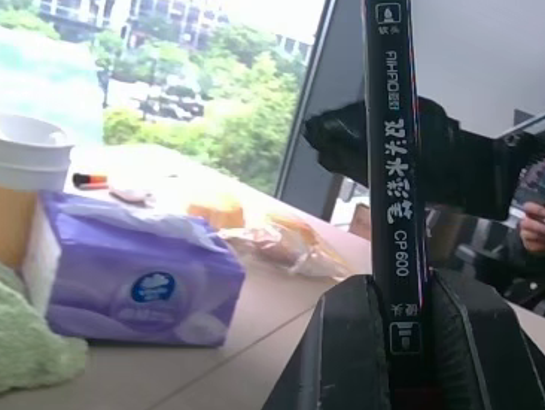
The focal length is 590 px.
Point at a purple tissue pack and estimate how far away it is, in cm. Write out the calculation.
Pixel: (113, 272)
Endpoints: (26, 256), (237, 296)
Span in pixels = sqrt((237 - 26)^2 + (296 - 256)^2) = 215 px
Actual span: about 13.0 cm
Distance from the camera = focal length * actual span / span in pixels = 590 * 13.0 / 215 = 35.7 cm
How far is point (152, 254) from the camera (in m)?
0.346
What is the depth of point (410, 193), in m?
0.092
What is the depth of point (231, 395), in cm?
35.7
